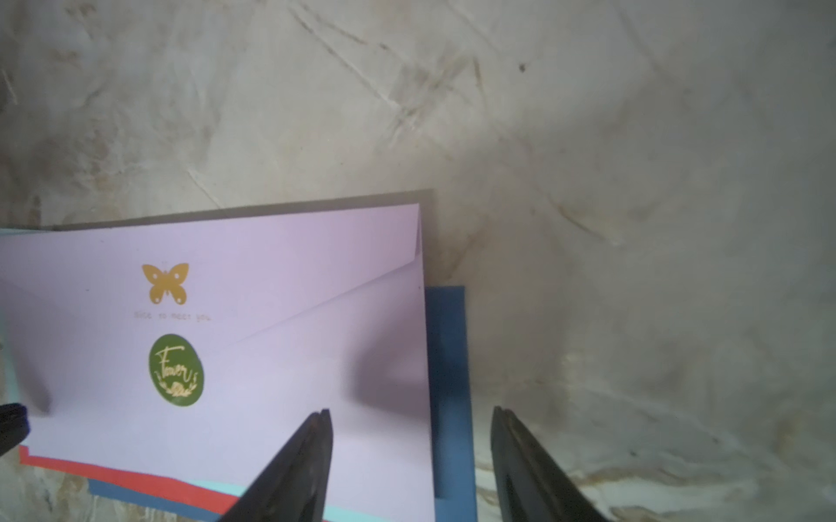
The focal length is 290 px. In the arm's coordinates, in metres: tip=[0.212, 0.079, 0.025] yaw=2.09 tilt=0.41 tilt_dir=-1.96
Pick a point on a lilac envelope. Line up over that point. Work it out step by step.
Lilac envelope: at (297, 316)
Going straight down, the gripper lands at: (422, 404)
Error right in the image ≈ -0.050 m
Error up in the image ≈ 0.026 m
Image right, in the arm's axes = (cos(yaw), sin(yaw)) = (cos(2.09), sin(2.09)) = (-0.496, 0.868)
Image up, in the arm's axes = (-sin(yaw), cos(yaw)) = (-0.868, -0.496)
Move = error right × image right + error up × image up = -0.050 × (-0.496, 0.868) + 0.026 × (-0.868, -0.496) = (0.002, -0.056) m
Target = tip + move = (0.212, 0.079) + (0.002, -0.056) = (0.214, 0.023) m
Distance to move = √(0.002² + (-0.056)²) = 0.056 m
Lined up before moving (within 0.02 m)? 0.056 ≥ 0.02, so no
